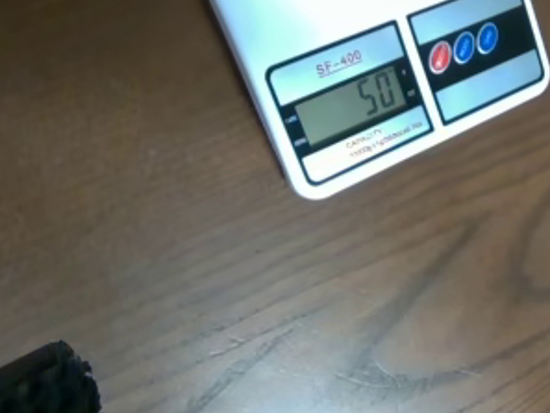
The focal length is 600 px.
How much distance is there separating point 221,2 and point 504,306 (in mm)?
205

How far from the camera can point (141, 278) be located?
0.268 m

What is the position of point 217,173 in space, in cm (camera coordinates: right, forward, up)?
(-2.4, 27.4, 1.5)

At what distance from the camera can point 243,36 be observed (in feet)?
0.831

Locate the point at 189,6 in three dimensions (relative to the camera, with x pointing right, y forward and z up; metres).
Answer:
(-0.036, 0.271, 0.089)

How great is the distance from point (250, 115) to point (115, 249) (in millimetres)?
81

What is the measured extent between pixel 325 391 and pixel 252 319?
0.161 feet

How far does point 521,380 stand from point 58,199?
241mm

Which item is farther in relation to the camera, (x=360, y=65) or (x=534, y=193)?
(x=534, y=193)

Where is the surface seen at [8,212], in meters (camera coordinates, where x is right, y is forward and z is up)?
(-0.103, 0.258, -0.002)

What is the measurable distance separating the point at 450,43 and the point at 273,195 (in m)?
0.111

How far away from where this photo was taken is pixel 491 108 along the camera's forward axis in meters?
0.286

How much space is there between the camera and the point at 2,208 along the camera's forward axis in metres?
0.257

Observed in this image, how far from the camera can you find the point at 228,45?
0.275 meters

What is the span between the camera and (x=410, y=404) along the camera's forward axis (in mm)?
293

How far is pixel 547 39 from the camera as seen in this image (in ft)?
1.019

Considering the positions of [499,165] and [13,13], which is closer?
[13,13]

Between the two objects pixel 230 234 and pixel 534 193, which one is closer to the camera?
pixel 230 234

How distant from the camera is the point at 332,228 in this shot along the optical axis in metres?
0.285

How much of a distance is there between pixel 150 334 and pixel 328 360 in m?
0.080

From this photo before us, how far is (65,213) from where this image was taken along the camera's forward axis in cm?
26.2
